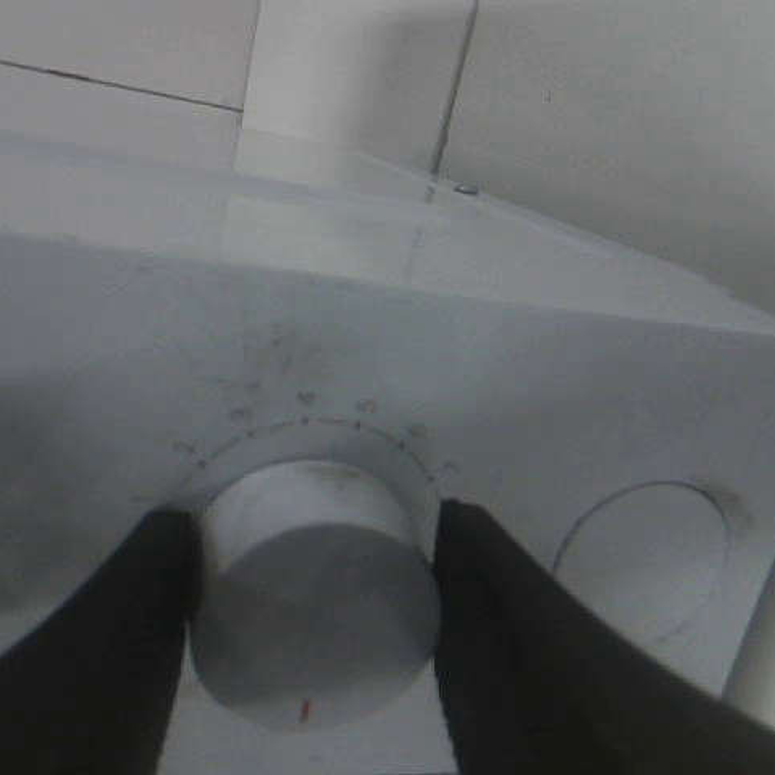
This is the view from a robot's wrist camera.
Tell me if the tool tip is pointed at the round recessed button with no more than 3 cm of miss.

No

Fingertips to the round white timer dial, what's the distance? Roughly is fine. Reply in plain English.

Right now, the round white timer dial is 1 cm from the gripper tips.

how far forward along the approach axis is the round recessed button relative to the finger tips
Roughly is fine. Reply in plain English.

The approach-axis offset between the TCP and the round recessed button is 2 cm.

